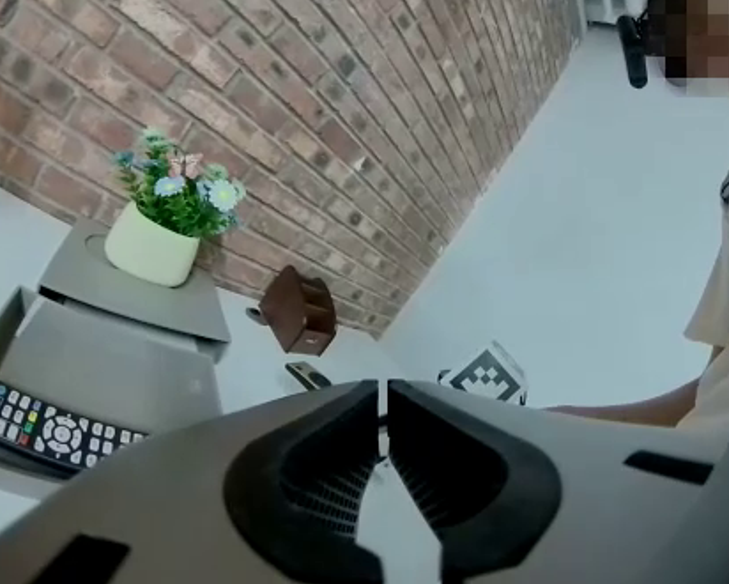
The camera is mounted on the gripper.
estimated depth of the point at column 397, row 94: 50.6 centimeters.
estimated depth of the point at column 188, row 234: 32.9 centimeters.
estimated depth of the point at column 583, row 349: 64.3 centimeters.
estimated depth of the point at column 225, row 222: 35.2 centimeters.
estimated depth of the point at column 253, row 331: 50.0 centimeters.
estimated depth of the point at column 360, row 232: 69.0 centimeters.
